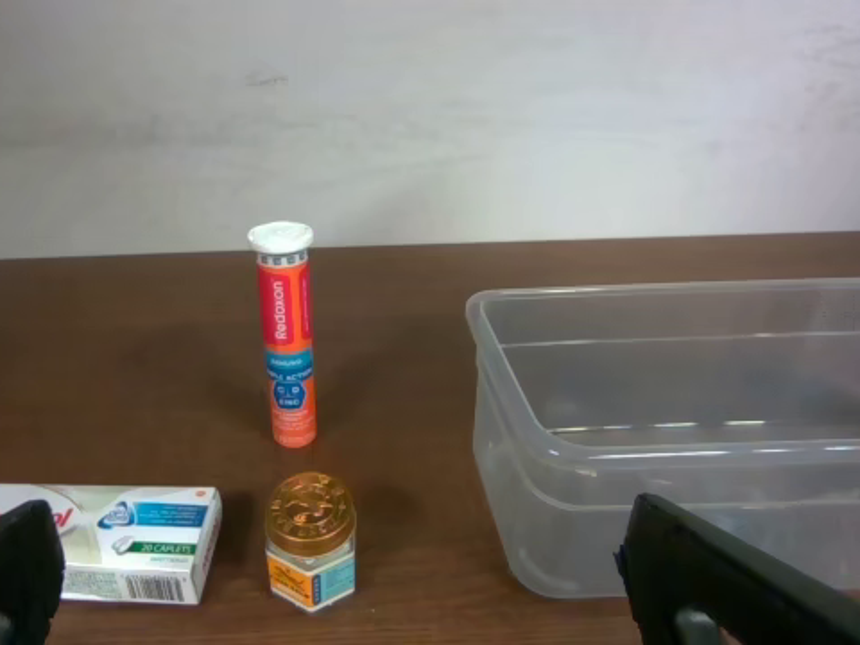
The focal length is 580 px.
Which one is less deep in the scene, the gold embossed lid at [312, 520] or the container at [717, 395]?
the gold embossed lid
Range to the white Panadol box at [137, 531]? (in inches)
10.5 in
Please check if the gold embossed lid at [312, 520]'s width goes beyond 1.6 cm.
yes
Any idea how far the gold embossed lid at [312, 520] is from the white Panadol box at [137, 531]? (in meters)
0.086 m
